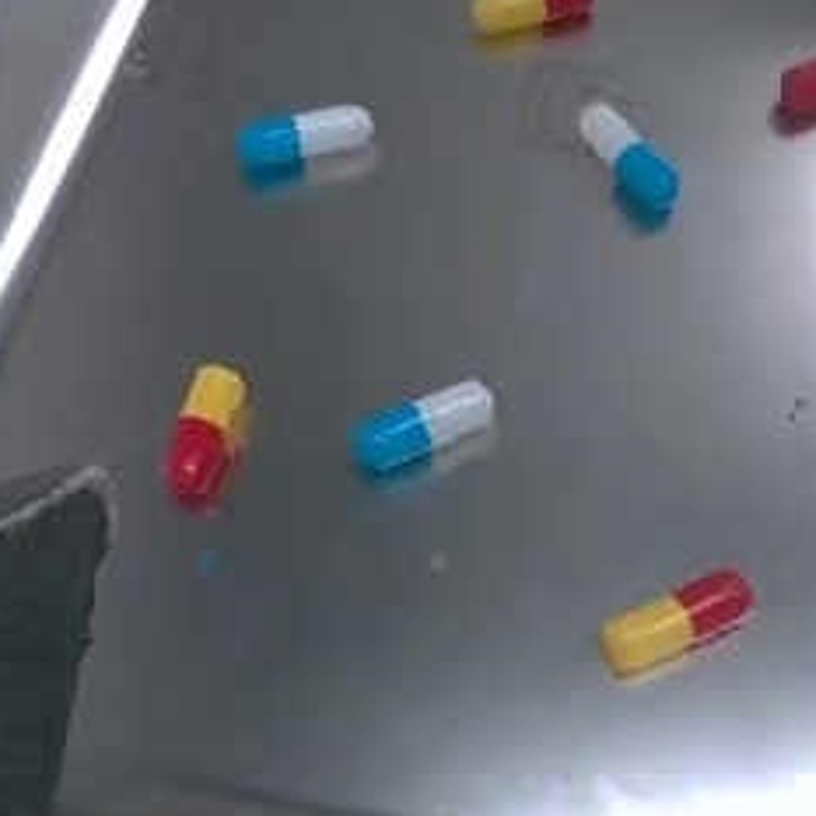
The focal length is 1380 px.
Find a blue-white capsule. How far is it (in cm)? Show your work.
Position in the image: (393, 436)
Opposite edges: (353, 452), (491, 401)
Size in pixels = √((491 - 353)² + (452 - 401)²) = 147 px
True size ≈ 2.2 cm
Depth = focal length × true size / size in pixels = 1380 × 2.2 / 147 = 20.7 cm
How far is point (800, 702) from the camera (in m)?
0.179
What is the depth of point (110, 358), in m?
0.212
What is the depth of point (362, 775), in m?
0.177
